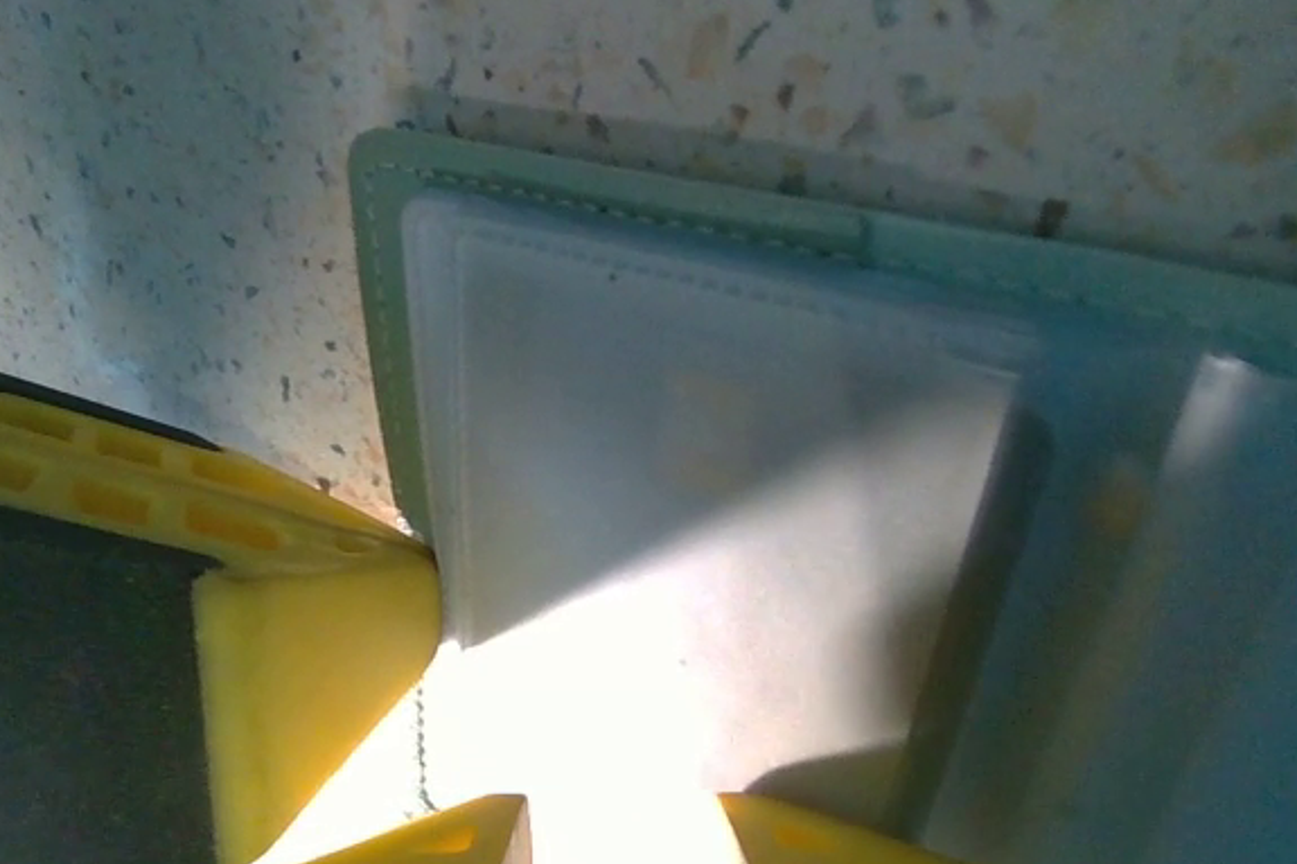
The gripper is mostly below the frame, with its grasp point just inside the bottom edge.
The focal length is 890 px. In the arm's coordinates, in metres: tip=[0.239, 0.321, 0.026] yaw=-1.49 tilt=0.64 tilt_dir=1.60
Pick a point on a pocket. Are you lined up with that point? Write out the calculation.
Pocket: pixel (718, 477)
Going straight down, the gripper lands at: (666, 791)
Gap right in the picture ≈ 0.005 m
Gap up in the picture ≈ 0.041 m
Picture right, in the arm's axes = (cos(yaw), sin(yaw)) = (cos(-1.49), sin(-1.49)) = (0.081, -0.997)
Picture up, in the arm's axes = (-sin(yaw), cos(yaw)) = (0.997, 0.081)
Move = gap right × picture right + gap up × picture up = 0.005 × (0.081, -0.997) + 0.041 × (0.997, 0.081) = (0.041, -0.002) m
New position = tip + move = (0.239, 0.321) + (0.041, -0.002) = (0.280, 0.319) m
Distance to move = √(0.041² + (-0.002)²) = 0.041 m
Lined up (within 0.02 m)? 0.041 ≥ 0.02, so no
